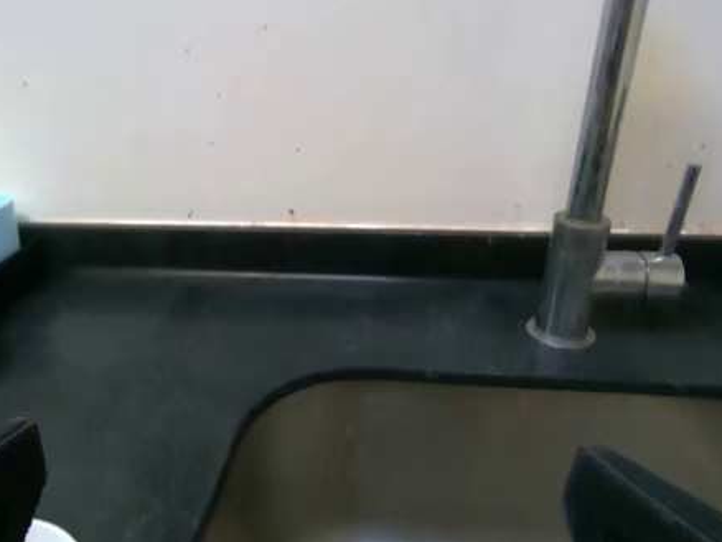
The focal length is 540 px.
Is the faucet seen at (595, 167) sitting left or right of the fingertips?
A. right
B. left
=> A
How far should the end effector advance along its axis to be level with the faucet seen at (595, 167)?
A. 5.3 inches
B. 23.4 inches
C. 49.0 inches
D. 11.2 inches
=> D
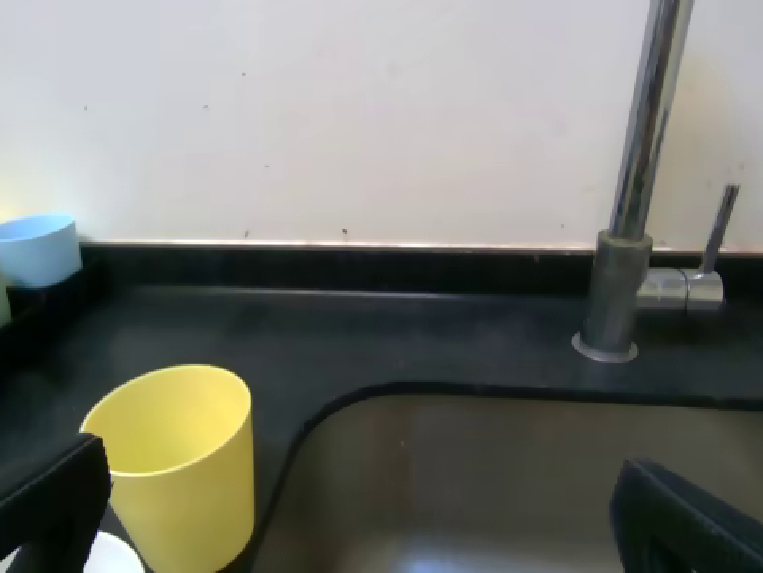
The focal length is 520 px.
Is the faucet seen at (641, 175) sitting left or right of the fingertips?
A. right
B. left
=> A
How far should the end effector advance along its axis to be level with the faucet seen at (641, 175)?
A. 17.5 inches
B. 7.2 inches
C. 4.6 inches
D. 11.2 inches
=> D
